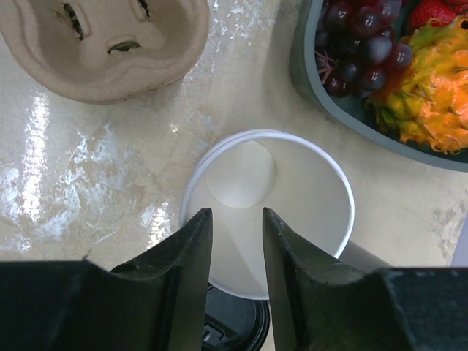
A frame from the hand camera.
The forward offset of the fruit tray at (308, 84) from the gripper's fingertips along the gripper's pointing direction is 4.1 inches.
The round black lid sits 7.1 inches from the gripper's fingertips.
Relative to the end effector, the fruit tray falls on the right.
